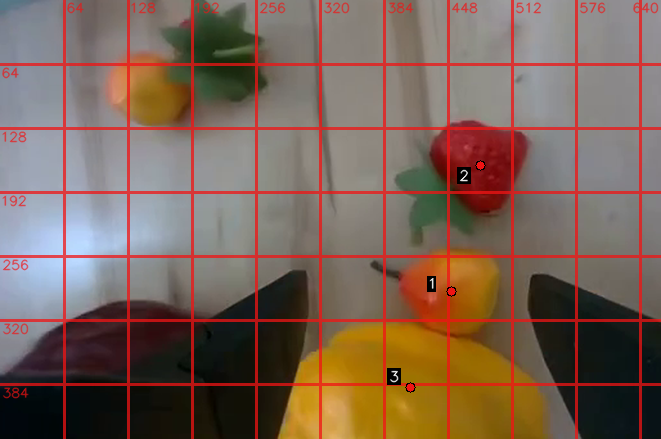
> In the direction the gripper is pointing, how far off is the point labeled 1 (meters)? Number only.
0.018
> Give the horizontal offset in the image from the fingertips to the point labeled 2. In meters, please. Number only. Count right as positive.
+0.021
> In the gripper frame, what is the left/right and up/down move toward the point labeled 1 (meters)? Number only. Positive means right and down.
+0.012, +0.011
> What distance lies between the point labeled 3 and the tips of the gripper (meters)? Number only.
0.024
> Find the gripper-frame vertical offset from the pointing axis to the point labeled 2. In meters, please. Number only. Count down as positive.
-0.026
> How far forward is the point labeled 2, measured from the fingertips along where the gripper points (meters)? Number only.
0.032
